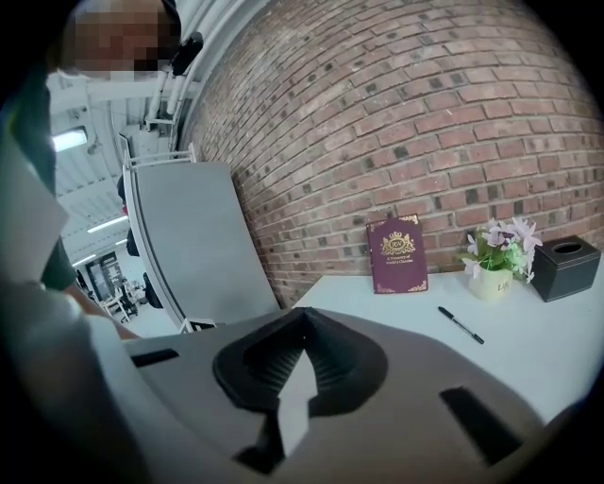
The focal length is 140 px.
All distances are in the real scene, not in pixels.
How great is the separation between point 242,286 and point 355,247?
2.009 feet

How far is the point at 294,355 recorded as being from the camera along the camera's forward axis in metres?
0.092

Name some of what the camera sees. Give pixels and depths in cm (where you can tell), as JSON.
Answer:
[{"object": "pen", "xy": [460, 324]}, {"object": "book", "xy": [398, 256], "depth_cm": 36.6}]

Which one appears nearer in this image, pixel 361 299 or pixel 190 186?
pixel 361 299

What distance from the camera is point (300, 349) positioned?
99 mm

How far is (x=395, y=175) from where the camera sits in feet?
1.229

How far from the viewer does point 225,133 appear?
0.771m

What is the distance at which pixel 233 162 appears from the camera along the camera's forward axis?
31.47 inches

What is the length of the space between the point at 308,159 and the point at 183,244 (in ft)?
2.134

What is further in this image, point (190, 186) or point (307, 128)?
point (190, 186)

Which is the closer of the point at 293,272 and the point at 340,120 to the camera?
the point at 340,120

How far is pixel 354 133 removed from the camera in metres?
0.397

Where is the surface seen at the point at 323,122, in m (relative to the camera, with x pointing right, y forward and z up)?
(0.069, 0.439, 0.420)

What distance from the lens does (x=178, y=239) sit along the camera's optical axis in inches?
20.13

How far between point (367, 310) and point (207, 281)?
678mm

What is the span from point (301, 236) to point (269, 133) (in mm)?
520

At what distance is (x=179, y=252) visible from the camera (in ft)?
1.667

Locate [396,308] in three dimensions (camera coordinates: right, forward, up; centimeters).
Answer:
(24.9, 32.2, -19.3)
